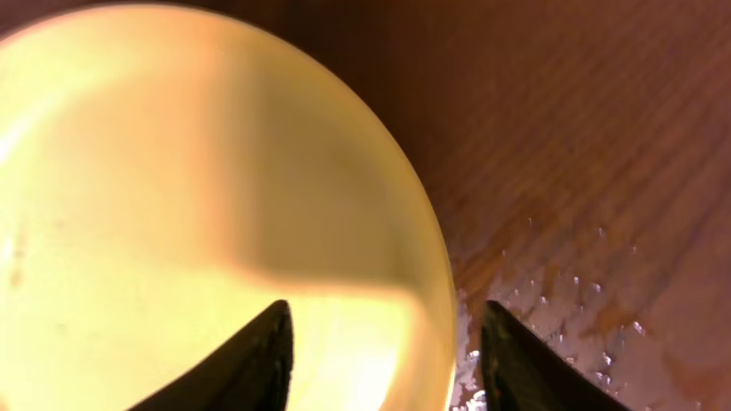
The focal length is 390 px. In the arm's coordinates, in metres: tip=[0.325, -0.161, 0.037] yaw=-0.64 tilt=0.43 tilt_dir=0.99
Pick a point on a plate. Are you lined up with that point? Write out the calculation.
Plate: pixel (212, 194)
Where the gripper would land: (384, 296)
Error right in the picture ≈ -0.059 m
Error up in the picture ≈ 0.034 m
Picture right, in the arm's axes = (cos(yaw), sin(yaw)) = (cos(-0.64), sin(-0.64)) = (0.802, -0.597)
Picture up, in the arm's axes = (-sin(yaw), cos(yaw)) = (0.597, 0.802)
Move = error right · picture right + error up · picture up = -0.059 · (0.802, -0.597) + 0.034 · (0.597, 0.802) = (-0.027, 0.062) m
Target = tip + move = (0.325, -0.161) + (-0.027, 0.062) = (0.298, -0.099) m
Length of the move = √((-0.027)² + 0.062²) = 0.068 m
Lined up (within 0.02 m)? 0.068 ≥ 0.02, so no
